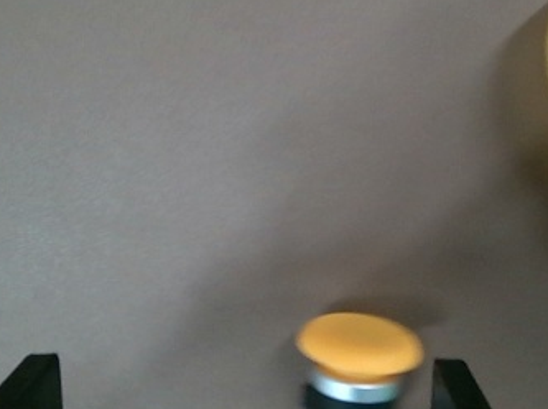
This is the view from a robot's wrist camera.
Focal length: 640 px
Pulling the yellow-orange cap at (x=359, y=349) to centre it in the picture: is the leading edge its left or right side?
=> left
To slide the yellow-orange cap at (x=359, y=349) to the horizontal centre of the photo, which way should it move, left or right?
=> left
